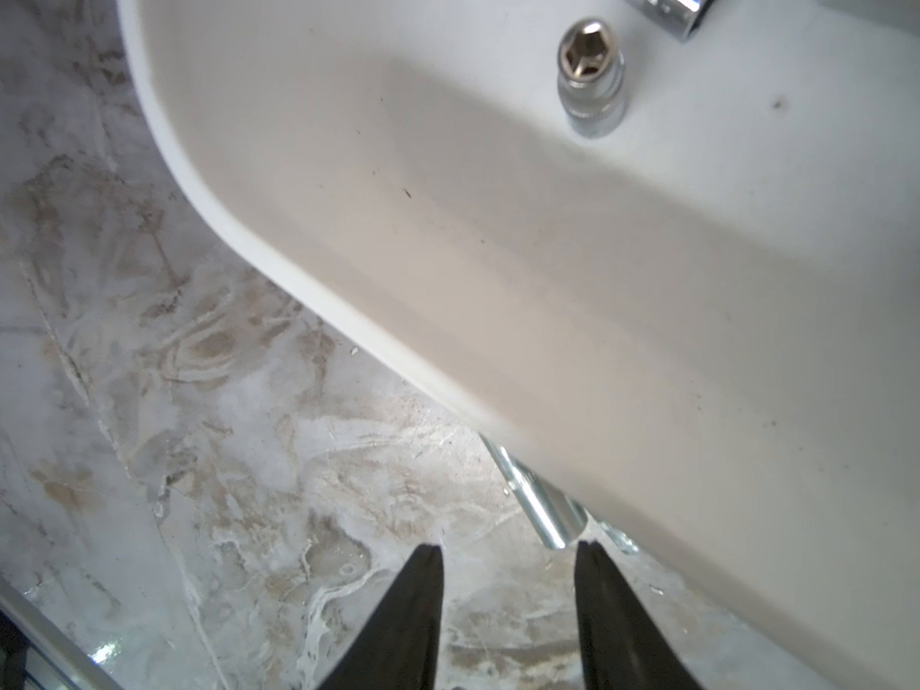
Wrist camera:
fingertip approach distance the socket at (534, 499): 2.6 centimetres.
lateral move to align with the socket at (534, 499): Right: 0.7 centimetres.
